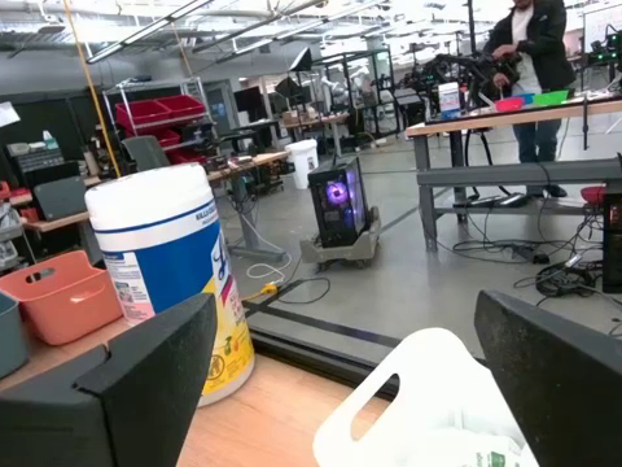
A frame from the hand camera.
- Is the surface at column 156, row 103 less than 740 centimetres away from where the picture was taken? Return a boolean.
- true
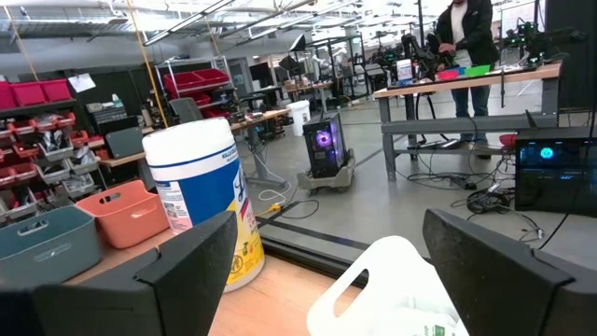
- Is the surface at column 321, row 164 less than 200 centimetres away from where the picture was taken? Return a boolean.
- false
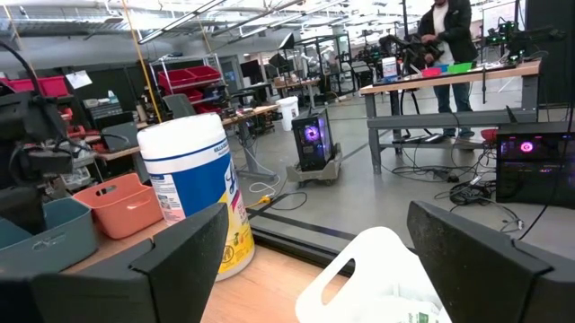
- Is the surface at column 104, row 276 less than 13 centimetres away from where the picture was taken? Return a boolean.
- true
